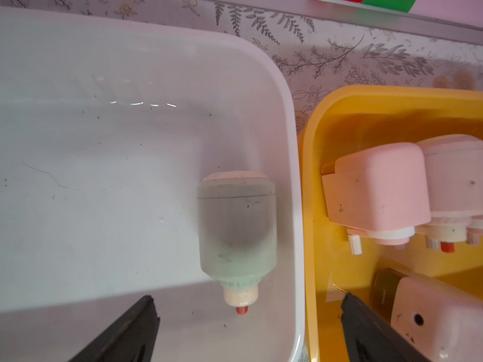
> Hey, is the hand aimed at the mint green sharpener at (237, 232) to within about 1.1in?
Yes
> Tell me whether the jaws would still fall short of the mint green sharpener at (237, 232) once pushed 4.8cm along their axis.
No
